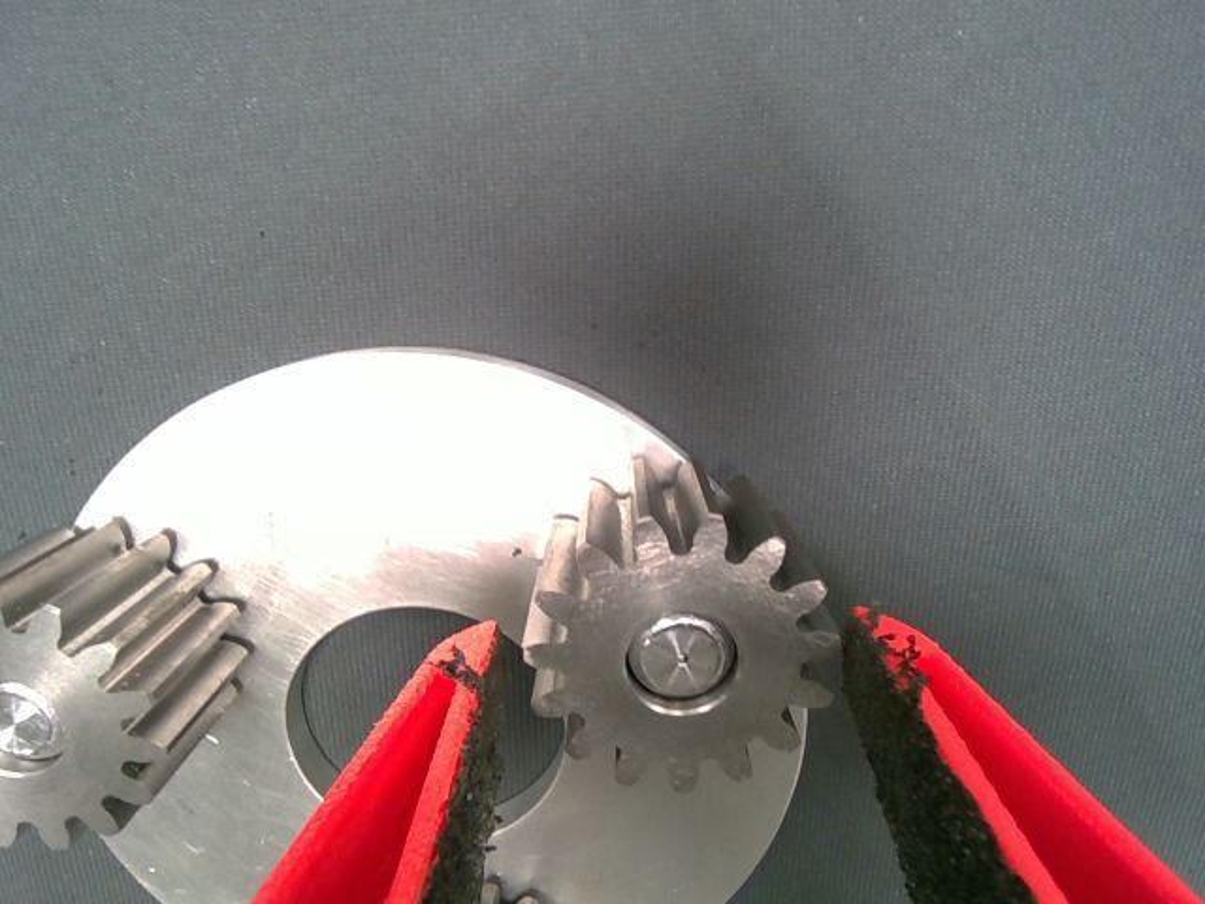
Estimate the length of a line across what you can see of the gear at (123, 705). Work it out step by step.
Real size ~ 4.4 cm
Edges: (123, 524), (123, 823)
Apparent size = 823 - 524 = 299 px
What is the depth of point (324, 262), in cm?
11.1
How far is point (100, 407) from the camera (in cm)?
11.9
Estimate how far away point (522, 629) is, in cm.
12.2
